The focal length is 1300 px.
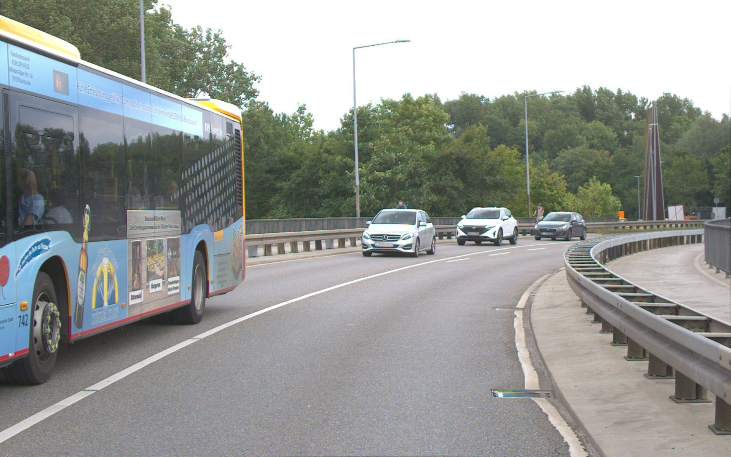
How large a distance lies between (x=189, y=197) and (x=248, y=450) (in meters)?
8.83

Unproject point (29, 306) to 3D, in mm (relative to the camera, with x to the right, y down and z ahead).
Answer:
(-2636, 647, 10291)

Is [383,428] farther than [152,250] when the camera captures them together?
No

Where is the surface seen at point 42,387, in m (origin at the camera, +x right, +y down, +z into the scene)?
(-2.61, 1.33, 10.65)

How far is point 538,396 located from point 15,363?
168 inches

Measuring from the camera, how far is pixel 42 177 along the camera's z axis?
1061cm

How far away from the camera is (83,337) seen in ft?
38.1

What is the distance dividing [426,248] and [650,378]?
3074cm

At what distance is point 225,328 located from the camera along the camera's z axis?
54.1ft

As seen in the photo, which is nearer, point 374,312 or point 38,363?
point 38,363

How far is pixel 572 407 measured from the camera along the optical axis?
33.3 feet

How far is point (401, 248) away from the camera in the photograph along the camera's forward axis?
41.4 m

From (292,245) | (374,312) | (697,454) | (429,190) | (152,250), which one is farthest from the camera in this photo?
(429,190)

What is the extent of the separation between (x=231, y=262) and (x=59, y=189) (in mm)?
6780

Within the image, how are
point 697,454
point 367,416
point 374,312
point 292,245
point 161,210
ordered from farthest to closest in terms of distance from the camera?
point 292,245, point 374,312, point 161,210, point 367,416, point 697,454

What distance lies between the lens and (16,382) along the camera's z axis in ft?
36.1

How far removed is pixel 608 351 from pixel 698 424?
15.3 feet

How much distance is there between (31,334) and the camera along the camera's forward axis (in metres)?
10.3

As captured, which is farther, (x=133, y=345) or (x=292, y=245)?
(x=292, y=245)

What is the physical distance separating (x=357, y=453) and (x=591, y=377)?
396 cm

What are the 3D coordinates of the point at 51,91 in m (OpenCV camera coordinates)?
(-2.60, -1.10, 10.91)

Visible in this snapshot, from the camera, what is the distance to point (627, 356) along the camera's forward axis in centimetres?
1276

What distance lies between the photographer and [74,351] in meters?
11.7
